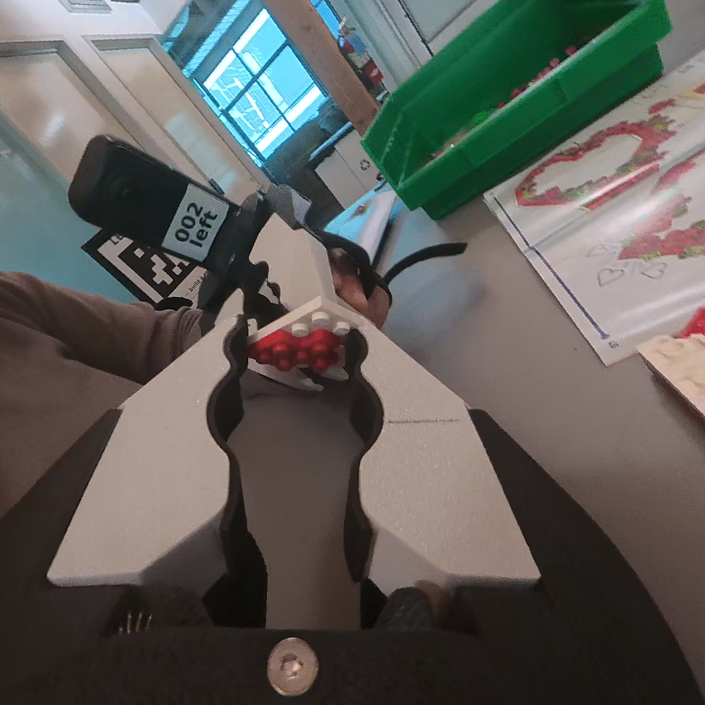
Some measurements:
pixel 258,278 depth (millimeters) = 234
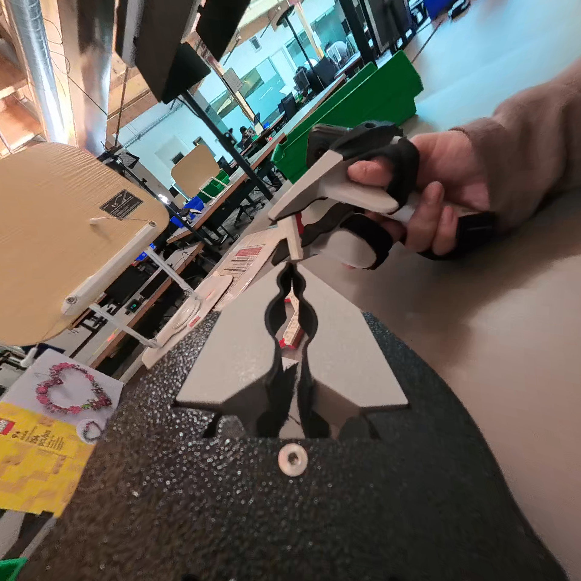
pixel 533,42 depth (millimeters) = 370
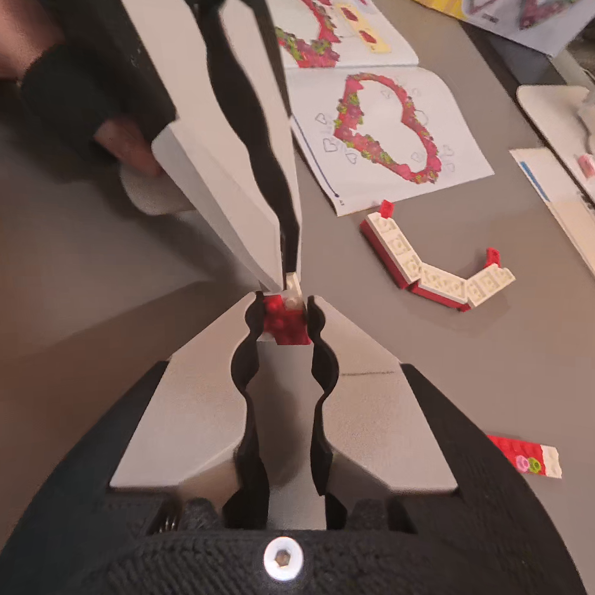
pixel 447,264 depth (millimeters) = 228
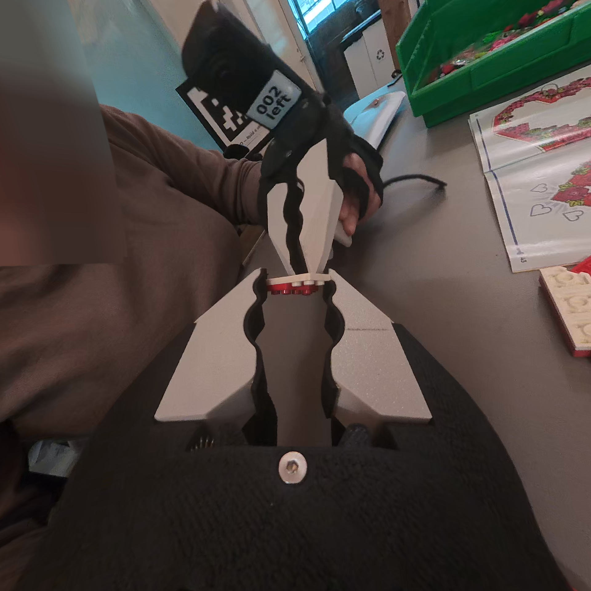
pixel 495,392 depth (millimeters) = 123
